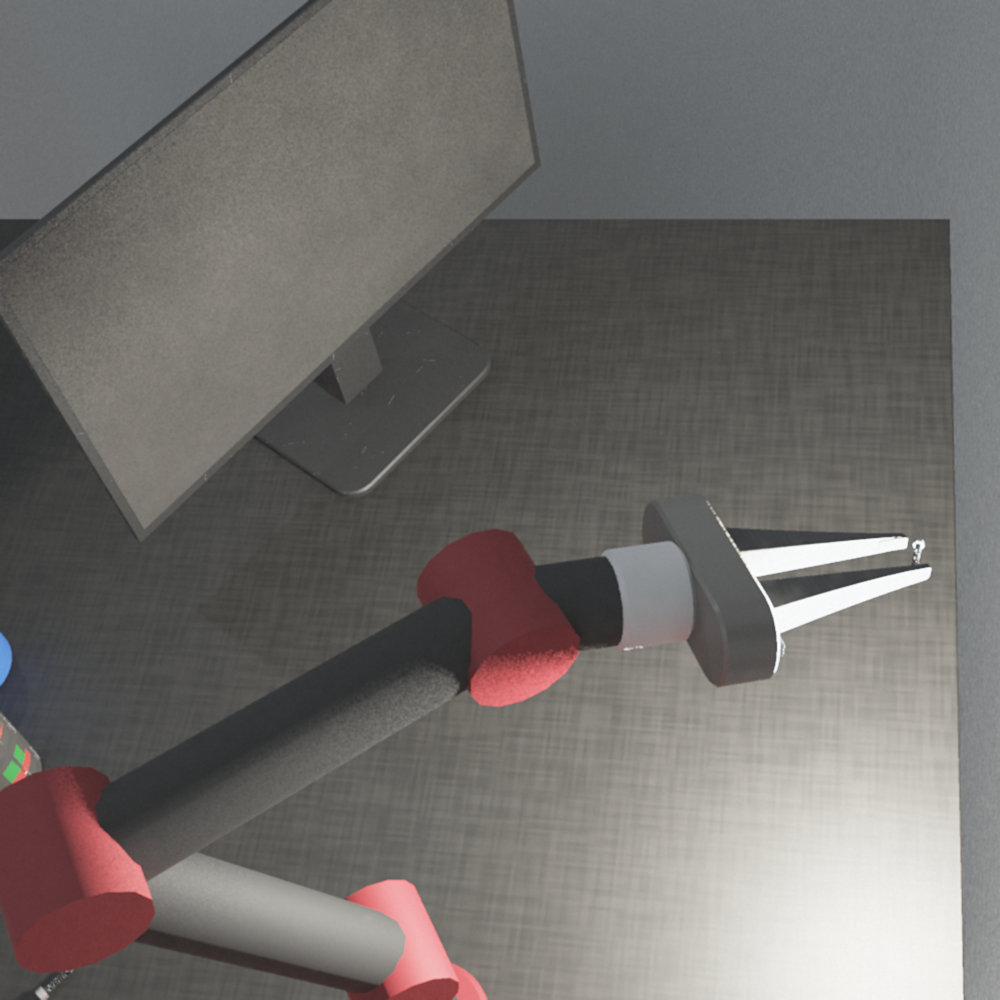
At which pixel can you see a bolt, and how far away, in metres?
[50, 985], 1.286 metres

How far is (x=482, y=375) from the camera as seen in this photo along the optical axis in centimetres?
158.9

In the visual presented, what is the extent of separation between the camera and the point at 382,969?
3.362 feet

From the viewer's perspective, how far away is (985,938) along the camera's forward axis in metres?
1.84

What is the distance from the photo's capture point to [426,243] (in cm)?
154.4

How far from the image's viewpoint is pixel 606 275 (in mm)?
1652

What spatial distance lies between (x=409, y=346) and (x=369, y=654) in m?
0.79

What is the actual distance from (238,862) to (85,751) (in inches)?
7.57

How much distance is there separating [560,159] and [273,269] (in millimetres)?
1395

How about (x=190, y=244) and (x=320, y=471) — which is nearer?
(x=190, y=244)

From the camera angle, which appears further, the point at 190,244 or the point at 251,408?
the point at 251,408

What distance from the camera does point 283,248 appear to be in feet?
4.54

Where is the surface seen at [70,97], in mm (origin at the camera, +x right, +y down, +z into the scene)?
(-822, -770, 2986)

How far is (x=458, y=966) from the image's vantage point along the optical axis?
4.110ft

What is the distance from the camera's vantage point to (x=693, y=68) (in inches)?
109.24

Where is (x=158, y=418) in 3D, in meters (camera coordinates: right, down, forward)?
(-0.299, -0.071, 1.365)

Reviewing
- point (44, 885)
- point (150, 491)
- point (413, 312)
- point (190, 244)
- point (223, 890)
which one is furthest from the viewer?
point (413, 312)

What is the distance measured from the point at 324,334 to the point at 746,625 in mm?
710
